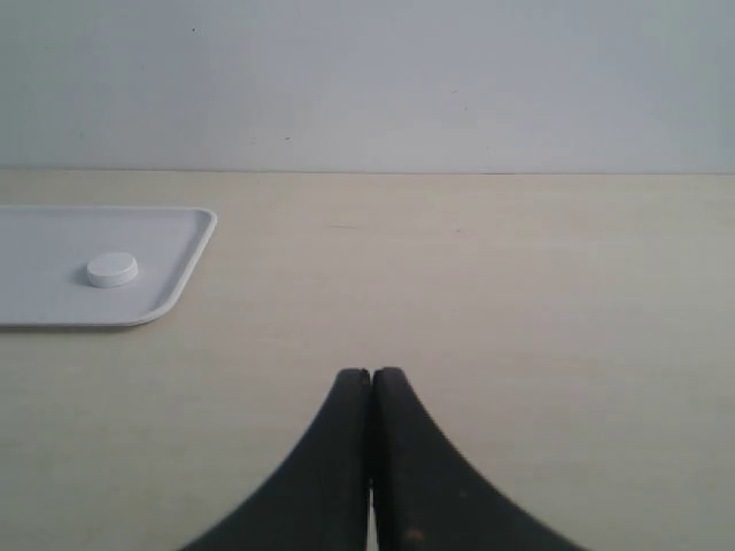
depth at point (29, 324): 41.9 centimetres
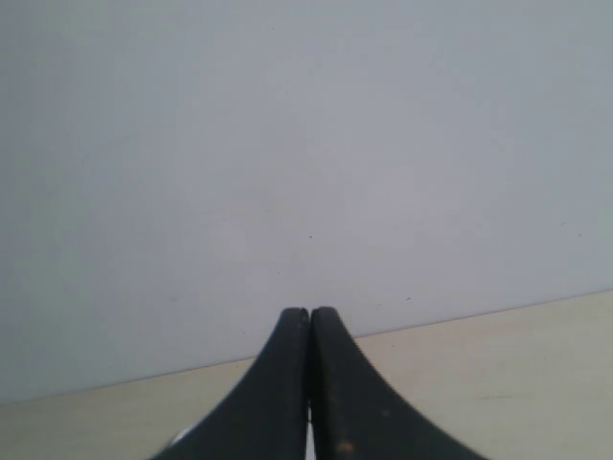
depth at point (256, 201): 62.5 centimetres
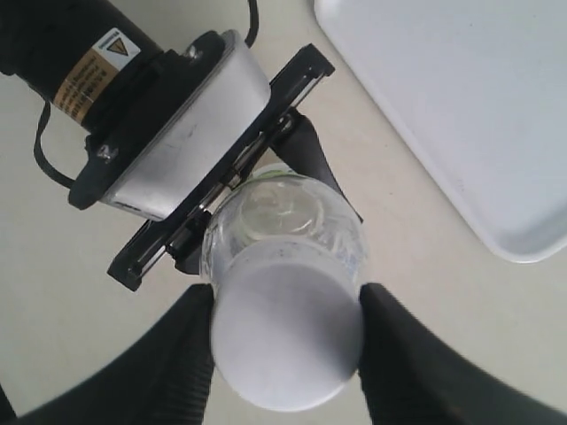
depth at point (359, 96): 33.6 centimetres
